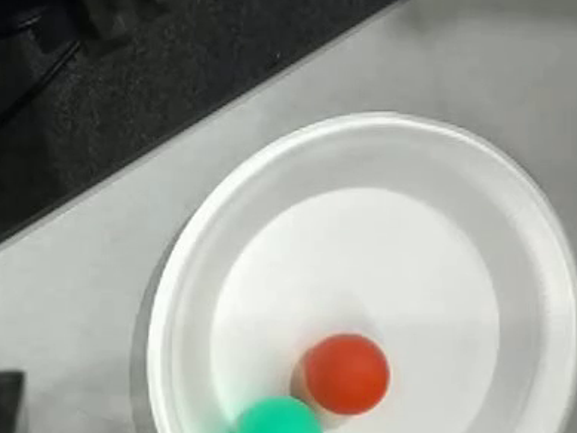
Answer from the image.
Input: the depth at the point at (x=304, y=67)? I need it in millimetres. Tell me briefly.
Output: Relative to the camera, the point at (x=304, y=67) sits at a depth of 538 mm.
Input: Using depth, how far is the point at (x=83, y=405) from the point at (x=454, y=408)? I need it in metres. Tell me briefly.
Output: The real-world distance between the point at (x=83, y=405) and the point at (x=454, y=408) is approximately 0.19 m.
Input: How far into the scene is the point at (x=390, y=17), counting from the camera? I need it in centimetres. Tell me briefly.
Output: Relative to the camera, the point at (x=390, y=17) sits at a depth of 55 cm.
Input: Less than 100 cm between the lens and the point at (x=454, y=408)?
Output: Yes.
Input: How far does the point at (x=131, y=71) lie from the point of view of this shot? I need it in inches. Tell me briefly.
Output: The estimated depth of the point at (x=131, y=71) from the camera is 52 in.
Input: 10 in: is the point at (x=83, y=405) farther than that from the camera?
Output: Yes.
